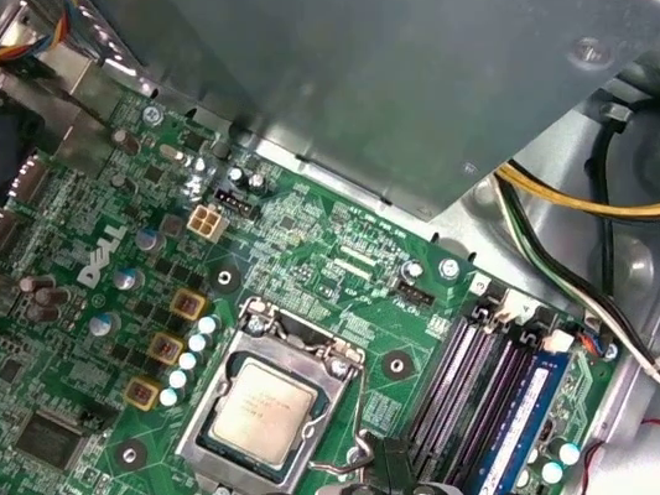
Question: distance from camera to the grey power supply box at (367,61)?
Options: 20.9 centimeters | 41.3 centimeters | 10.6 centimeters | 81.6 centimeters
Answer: 10.6 centimeters

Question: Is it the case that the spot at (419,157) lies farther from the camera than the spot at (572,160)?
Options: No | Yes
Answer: No

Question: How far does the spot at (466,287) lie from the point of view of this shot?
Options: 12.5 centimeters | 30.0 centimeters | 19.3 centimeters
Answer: 19.3 centimeters

